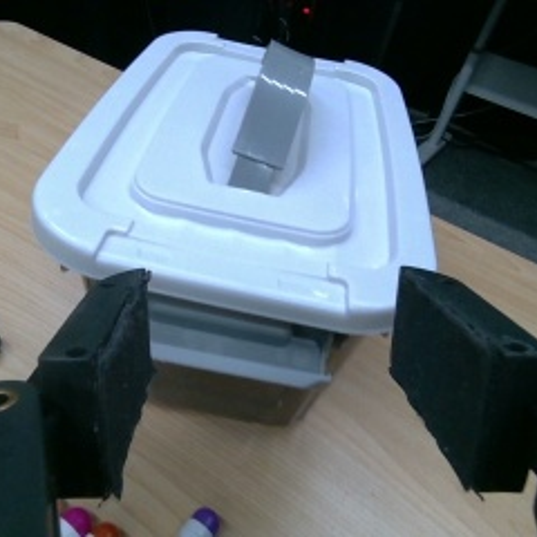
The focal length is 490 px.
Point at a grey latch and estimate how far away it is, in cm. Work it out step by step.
Location: (276, 106)
Endpoints: (247, 111), (296, 128)
Size in the image = √((296 - 247)² + (128 - 111)²) = 52 px
Real size ≈ 2.4 cm
Depth = focal length · real size / size in the image = 490 · 2.4 / 52 = 22.6 cm
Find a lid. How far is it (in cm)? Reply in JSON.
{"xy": [287, 251], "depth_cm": 20.6}
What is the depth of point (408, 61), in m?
1.94
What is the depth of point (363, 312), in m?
0.18
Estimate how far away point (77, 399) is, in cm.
6.8
